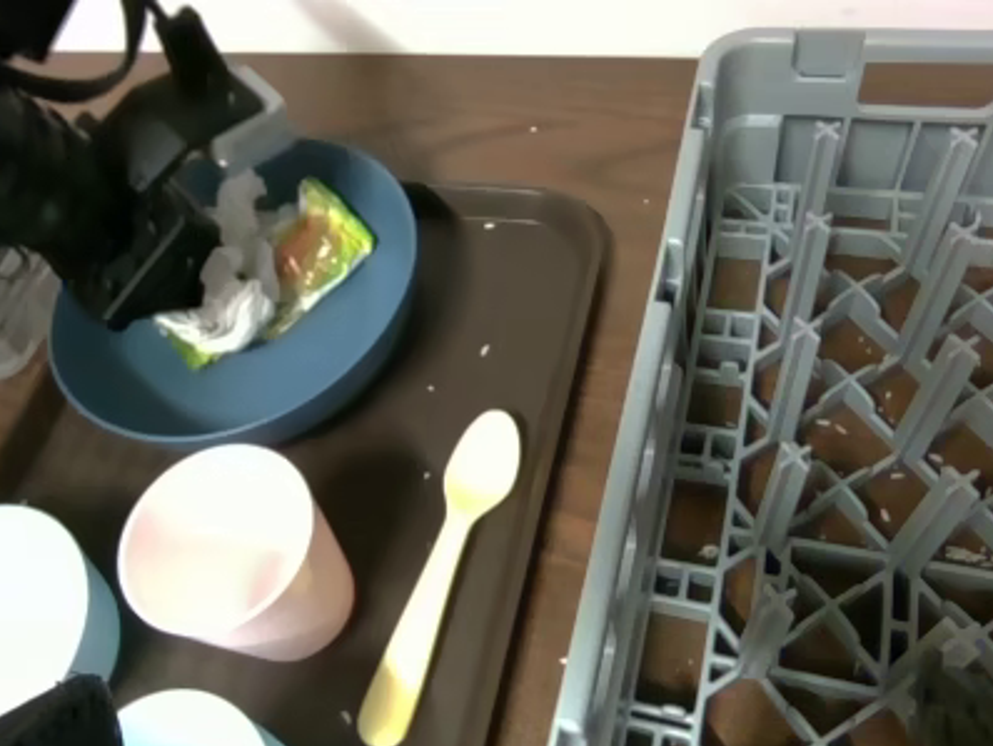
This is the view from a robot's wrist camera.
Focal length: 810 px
**Question:** Seen from the wrist camera, if a straight sideways move brings the gripper against the pink cup, which side of the pink cup, right or left, stays untouched?
**Answer:** Left

**Question:** Of right or left, which half of the picture contains the pink cup?
**Answer:** Left

